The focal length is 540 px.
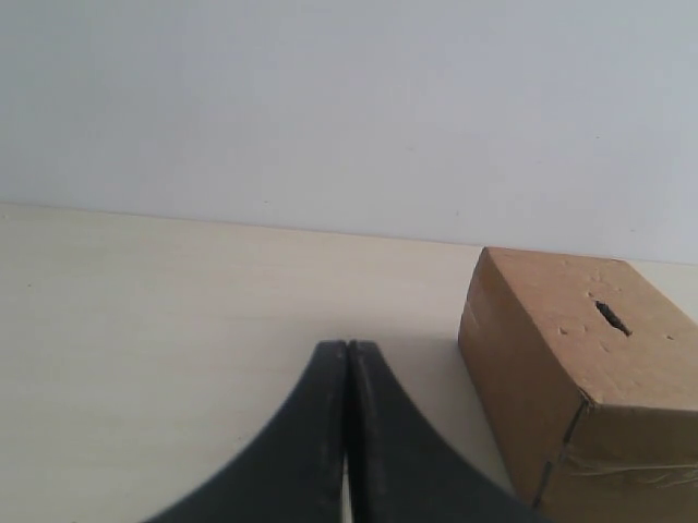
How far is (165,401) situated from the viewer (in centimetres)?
38.8

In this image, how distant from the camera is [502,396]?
0.383 metres

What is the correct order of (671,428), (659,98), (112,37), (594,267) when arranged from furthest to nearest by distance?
(659,98) → (112,37) → (594,267) → (671,428)

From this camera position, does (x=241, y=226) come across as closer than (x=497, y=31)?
No

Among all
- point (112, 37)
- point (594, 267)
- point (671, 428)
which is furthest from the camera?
point (112, 37)

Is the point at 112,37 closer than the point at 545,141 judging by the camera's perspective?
Yes

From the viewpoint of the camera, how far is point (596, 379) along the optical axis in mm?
295

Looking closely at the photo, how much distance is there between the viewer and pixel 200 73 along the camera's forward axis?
1.974ft

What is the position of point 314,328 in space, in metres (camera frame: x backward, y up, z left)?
(-0.493, -0.084, 0.030)

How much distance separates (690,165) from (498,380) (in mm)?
497

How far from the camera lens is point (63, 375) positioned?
1.308 ft

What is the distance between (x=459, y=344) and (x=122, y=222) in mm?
418

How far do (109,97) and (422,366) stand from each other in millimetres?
450

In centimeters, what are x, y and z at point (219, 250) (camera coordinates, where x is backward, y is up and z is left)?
(-61.2, -1.4, 14.5)

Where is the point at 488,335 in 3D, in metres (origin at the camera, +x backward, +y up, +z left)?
(-0.419, -0.076, -0.110)

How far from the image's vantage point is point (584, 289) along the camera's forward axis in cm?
40.1

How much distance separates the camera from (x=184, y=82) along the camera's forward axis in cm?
60.5

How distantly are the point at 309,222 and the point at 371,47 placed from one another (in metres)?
0.227

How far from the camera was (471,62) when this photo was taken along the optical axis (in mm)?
613

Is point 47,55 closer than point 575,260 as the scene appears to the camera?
No

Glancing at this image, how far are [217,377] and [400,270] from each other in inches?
10.64

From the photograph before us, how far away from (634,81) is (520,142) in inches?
5.64

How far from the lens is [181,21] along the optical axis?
1.890 ft
